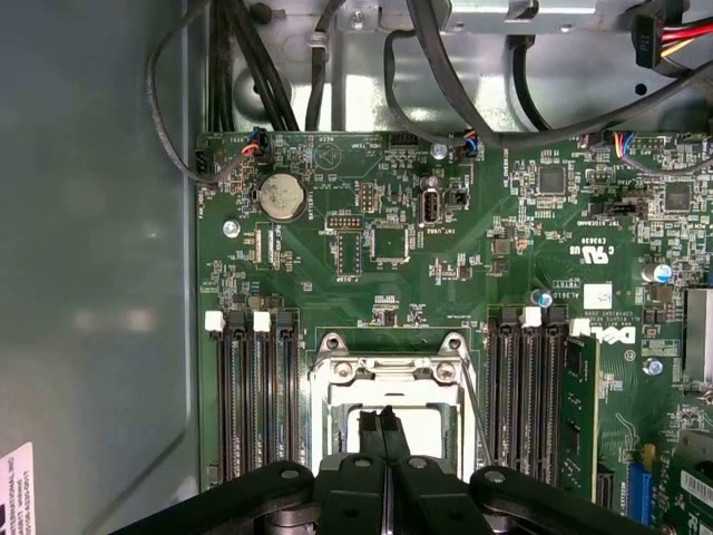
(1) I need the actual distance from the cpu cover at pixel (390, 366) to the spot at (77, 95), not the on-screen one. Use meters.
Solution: 0.151
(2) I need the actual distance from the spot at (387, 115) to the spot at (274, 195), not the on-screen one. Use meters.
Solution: 0.069
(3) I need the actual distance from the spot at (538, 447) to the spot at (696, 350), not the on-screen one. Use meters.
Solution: 0.083
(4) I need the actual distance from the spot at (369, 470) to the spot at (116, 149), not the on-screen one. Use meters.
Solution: 0.124
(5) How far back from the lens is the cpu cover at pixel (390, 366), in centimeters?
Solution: 19.8
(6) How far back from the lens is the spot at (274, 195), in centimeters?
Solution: 19.5
